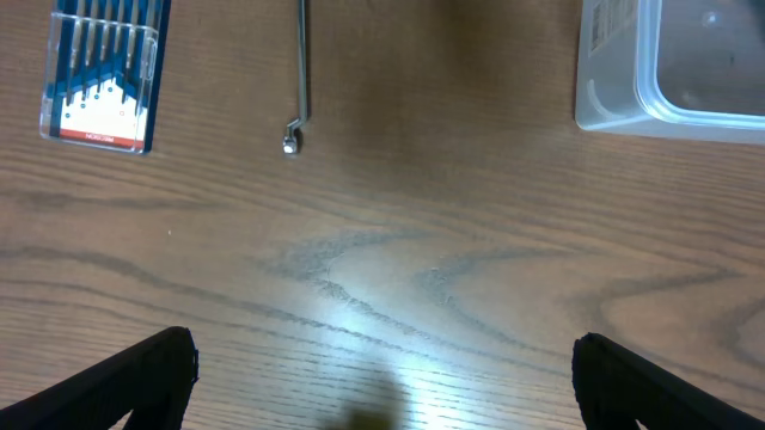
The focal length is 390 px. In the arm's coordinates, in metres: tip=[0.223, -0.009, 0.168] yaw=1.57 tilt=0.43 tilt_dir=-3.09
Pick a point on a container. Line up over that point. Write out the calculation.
Container: at (671, 79)
Going straight down, the gripper lands at: (389, 257)
Error right in the picture ≈ 0.191 m
Error up in the picture ≈ 0.125 m
Picture right, in the arm's axes = (cos(yaw), sin(yaw)) = (cos(1.57), sin(1.57)) = (0.001, 1.000)
Picture up, in the arm's axes = (-sin(yaw), cos(yaw)) = (-1.000, 0.001)
Move = error right × picture right + error up × picture up = 0.191 × (0.001, 1.000) + 0.125 × (-1.000, 0.001) = (-0.125, 0.191) m
Target = tip + move = (0.223, -0.009) + (-0.125, 0.191) = (0.098, 0.182) m
Distance to move = √((-0.125)² + 0.191²) = 0.228 m
Lined up before moving (within 0.02 m)? 0.228 ≥ 0.02, so no
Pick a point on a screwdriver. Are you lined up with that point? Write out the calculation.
Screwdriver: at (75, 55)
Going straight down, the gripper lands at: (389, 257)
Error right in the picture ≈ -0.223 m
Error up in the picture ≈ 0.139 m
Picture right, in the arm's axes = (cos(yaw), sin(yaw)) = (cos(1.57), sin(1.57)) = (0.001, 1.000)
Picture up, in the arm's axes = (-sin(yaw), cos(yaw)) = (-1.000, 0.001)
Move = error right × picture right + error up × picture up = -0.223 × (0.001, 1.000) + 0.139 × (-1.000, 0.001) = (-0.139, -0.223) m
Target = tip + move = (0.223, -0.009) + (-0.139, -0.223) = (0.084, -0.232) m
Distance to move = √((-0.139)² + (-0.223)²) = 0.263 m
Lined up (within 0.02 m)? 0.263 ≥ 0.02, so no
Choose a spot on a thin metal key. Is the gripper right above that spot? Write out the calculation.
Thin metal key: at (291, 143)
Going straight down, the gripper lands at: (389, 257)
Error right in the picture ≈ -0.069 m
Error up in the picture ≈ 0.078 m
Picture right, in the arm's axes = (cos(yaw), sin(yaw)) = (cos(1.57), sin(1.57)) = (0.001, 1.000)
Picture up, in the arm's axes = (-sin(yaw), cos(yaw)) = (-1.000, 0.001)
Move = error right × picture right + error up × picture up = -0.069 × (0.001, 1.000) + 0.078 × (-1.000, 0.001) = (-0.078, -0.069) m
Target = tip + move = (0.223, -0.009) + (-0.078, -0.069) = (0.145, -0.078) m
Distance to move = √((-0.078)² + (-0.069)²) = 0.104 m
Lined up (within 0.02 m)? 0.104 ≥ 0.02, so no
